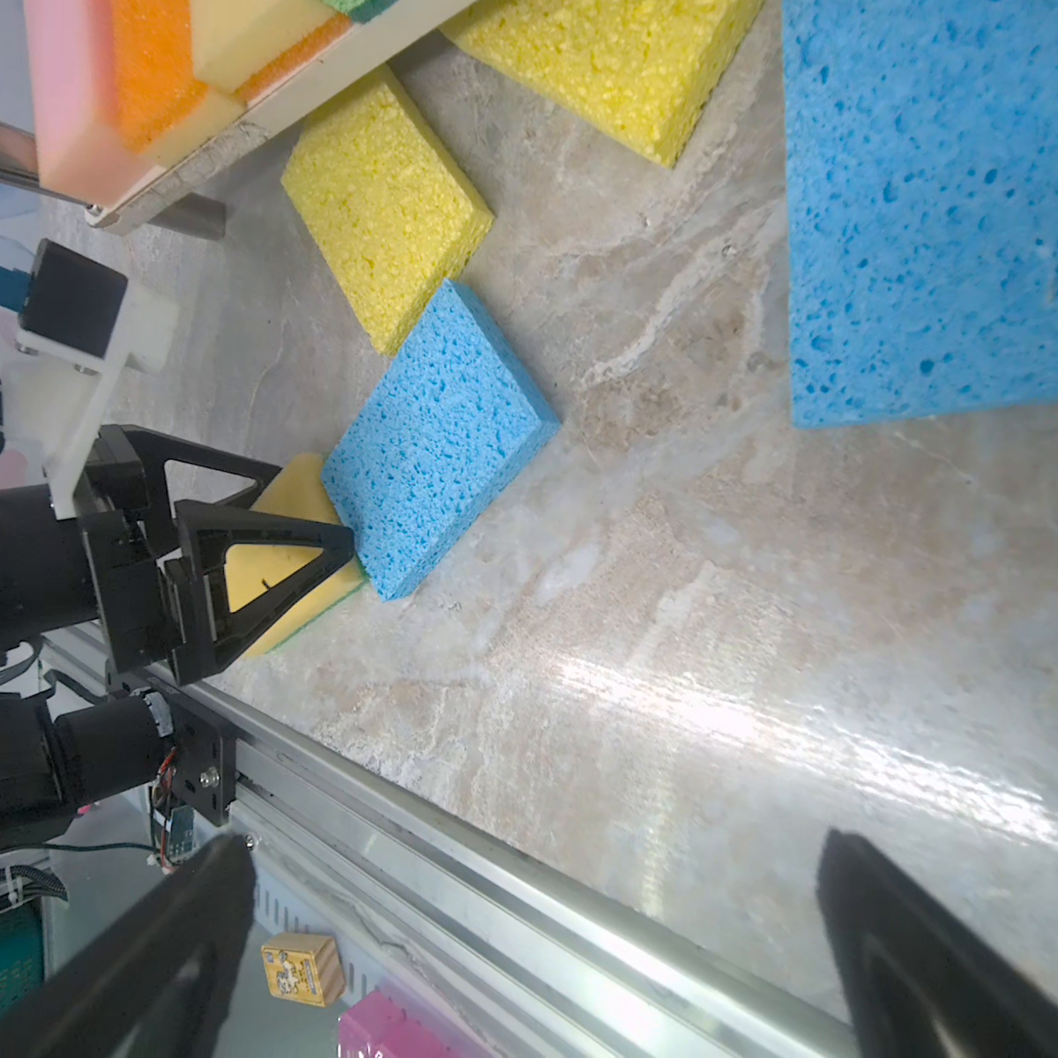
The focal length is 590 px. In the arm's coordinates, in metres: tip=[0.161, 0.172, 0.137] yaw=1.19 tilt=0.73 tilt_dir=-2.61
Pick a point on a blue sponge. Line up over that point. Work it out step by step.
Blue sponge: pixel (965, 112)
Going straight down, the gripper lands at: (769, 679)
Gap right in the picture ≈ 0.051 m
Gap up in the picture ≈ 0.147 m
Picture right, in the arm's axes = (cos(yaw), sin(yaw)) = (cos(1.19), sin(1.19)) = (0.372, 0.928)
Picture up, in the arm's axes = (-sin(yaw), cos(yaw)) = (-0.928, 0.372)
Move = gap right × picture right + gap up × picture up = 0.051 × (0.372, 0.928) + 0.147 × (-0.928, 0.372) = (-0.117, 0.102) m
Goal = tip + move = (0.161, 0.172) + (-0.117, 0.102) = (0.044, 0.274) m
Distance to move = √((-0.117)² + 0.102²) = 0.155 m
Lined up before moving (within 0.02 m)? 0.155 ≥ 0.02, so no
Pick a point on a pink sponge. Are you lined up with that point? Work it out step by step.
Pink sponge: pixel (90, 167)
Going straight down, the gripper lands at: (769, 679)
Gap right in the picture ≈ -0.292 m
Gap up in the picture ≈ 0.203 m
Picture right, in the arm's axes = (cos(yaw), sin(yaw)) = (cos(1.19), sin(1.19)) = (0.372, 0.928)
Picture up, in the arm's axes = (-sin(yaw), cos(yaw)) = (-0.928, 0.372)
Move = gap right × picture right + gap up × picture up = -0.292 × (0.372, 0.928) + 0.203 × (-0.928, 0.372) = (-0.297, -0.195) m
Goal = tip + move = (0.161, 0.172) + (-0.297, -0.195) = (-0.136, -0.023) m
Distance to move = √((-0.297)² + (-0.195)²) = 0.355 m
Lined up (within 0.02 m)? 0.355 ≥ 0.02, so no
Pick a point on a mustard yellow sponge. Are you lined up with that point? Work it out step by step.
Mustard yellow sponge: pixel (396, 214)
Going straight down, the gripper lands at: (769, 679)
Gap right in the picture ≈ -0.158 m
Gap up in the picture ≈ 0.174 m
Picture right, in the arm's axes = (cos(yaw), sin(yaw)) = (cos(1.19), sin(1.19)) = (0.372, 0.928)
Picture up, in the arm's axes = (-sin(yaw), cos(yaw)) = (-0.928, 0.372)
Move = gap right × picture right + gap up × picture up = -0.158 × (0.372, 0.928) + 0.174 × (-0.928, 0.372) = (-0.220, -0.082) m
Goal = tip + move = (0.161, 0.172) + (-0.220, -0.082) = (-0.059, 0.090) m
Distance to move = √((-0.220)² + (-0.082)²) = 0.235 m
Lined up (within 0.02 m)? 0.235 ≥ 0.02, so no
